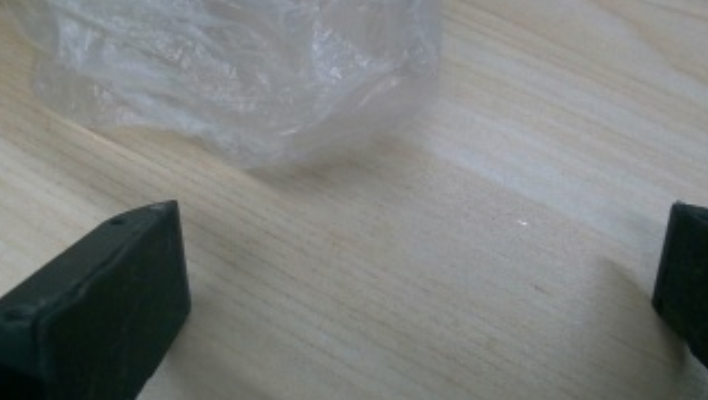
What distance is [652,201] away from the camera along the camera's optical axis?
10.6 centimetres

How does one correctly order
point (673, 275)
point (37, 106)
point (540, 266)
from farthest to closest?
point (37, 106)
point (540, 266)
point (673, 275)

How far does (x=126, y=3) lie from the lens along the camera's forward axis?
0.299 ft

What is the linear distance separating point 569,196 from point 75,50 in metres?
0.106

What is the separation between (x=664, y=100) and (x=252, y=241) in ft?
0.347

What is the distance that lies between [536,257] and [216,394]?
0.069 meters

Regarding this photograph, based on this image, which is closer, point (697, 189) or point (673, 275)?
point (673, 275)

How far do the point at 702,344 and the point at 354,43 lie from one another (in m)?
0.079

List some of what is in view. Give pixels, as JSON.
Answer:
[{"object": "crumpled clear plastic bag", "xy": [225, 32]}]

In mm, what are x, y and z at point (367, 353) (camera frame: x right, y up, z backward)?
(3, -30, -95)

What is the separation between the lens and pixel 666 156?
0.365 feet

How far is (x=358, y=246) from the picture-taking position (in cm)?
10.5

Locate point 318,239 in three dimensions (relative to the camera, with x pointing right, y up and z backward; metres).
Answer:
(-0.008, -0.008, -0.106)

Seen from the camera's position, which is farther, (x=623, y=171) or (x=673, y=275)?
(x=623, y=171)

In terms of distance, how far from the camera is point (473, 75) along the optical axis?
123 mm

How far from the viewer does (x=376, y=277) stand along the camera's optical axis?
0.333 feet

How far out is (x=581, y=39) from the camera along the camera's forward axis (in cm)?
12.8

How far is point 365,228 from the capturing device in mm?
106
